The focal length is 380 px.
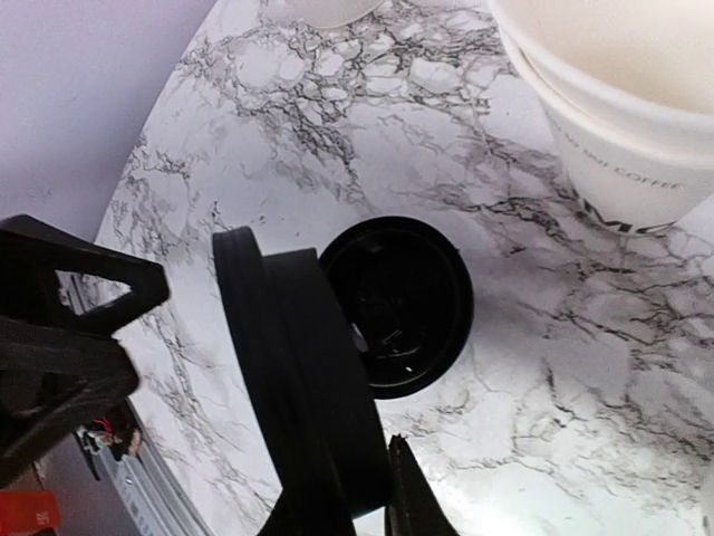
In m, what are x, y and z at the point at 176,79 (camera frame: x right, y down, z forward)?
(-0.218, -0.236, 0.420)

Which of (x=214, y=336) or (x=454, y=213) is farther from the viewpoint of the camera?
(x=214, y=336)

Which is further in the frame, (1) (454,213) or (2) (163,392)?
(2) (163,392)

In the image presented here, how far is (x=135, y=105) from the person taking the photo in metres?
0.46

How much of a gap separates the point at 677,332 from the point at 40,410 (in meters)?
0.24

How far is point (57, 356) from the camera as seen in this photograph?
76mm

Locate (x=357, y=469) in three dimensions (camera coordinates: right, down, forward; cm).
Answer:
(0.2, 3.6, 6.2)

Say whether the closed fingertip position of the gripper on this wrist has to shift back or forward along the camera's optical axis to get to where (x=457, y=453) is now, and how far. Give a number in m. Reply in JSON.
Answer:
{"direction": "forward", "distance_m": 0.076}

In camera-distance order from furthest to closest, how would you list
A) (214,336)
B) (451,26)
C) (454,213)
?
(214,336) → (451,26) → (454,213)

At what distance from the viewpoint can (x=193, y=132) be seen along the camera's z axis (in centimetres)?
35.8

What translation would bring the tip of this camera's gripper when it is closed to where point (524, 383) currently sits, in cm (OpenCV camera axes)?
(8.1, 0.3, 6.7)

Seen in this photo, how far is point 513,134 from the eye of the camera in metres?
0.18

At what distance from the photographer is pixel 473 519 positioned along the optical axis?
6.15 inches

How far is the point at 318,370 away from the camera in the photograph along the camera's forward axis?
63 millimetres

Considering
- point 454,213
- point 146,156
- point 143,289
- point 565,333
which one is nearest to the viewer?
point 143,289

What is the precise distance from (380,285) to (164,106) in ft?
1.28

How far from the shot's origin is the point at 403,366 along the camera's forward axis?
186mm

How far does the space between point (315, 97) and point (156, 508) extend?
1.310ft

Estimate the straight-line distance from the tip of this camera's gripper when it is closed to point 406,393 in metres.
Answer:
0.08

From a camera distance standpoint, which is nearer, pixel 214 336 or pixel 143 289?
pixel 143 289

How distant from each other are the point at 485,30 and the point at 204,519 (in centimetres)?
41.6

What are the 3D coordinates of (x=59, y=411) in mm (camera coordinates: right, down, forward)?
(-81, 41, 82)

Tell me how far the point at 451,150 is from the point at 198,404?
0.854 ft

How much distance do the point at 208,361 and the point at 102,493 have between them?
0.31m

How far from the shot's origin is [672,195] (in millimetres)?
79

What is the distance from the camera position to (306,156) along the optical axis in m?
0.26

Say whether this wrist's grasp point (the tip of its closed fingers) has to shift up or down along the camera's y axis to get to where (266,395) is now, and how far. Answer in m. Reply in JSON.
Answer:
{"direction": "up", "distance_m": 0.031}
